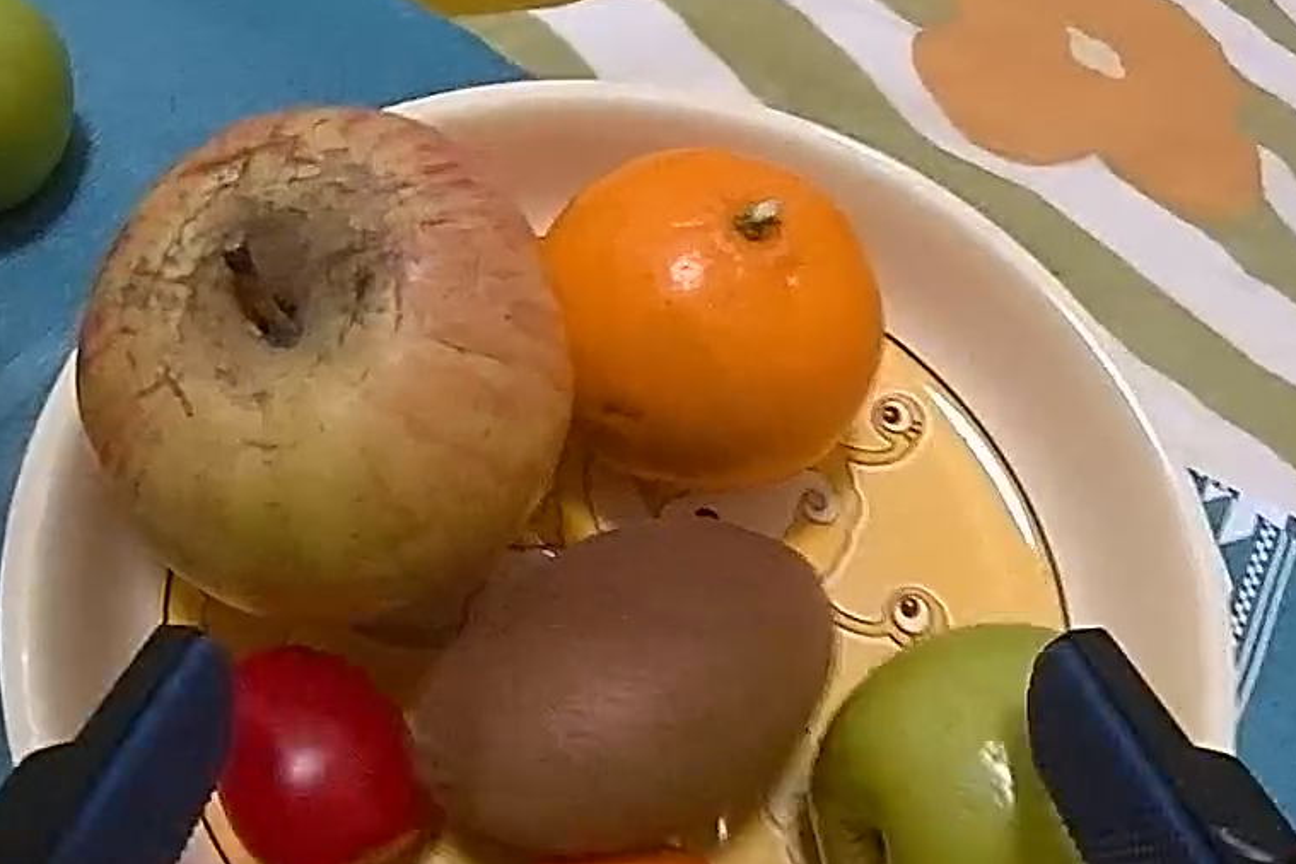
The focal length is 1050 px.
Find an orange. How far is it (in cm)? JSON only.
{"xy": [711, 280], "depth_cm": 15.7}
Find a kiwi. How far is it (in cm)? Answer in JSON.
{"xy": [625, 688], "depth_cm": 12.2}
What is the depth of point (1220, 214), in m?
0.573
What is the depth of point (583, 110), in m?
0.203
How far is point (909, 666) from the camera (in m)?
0.140
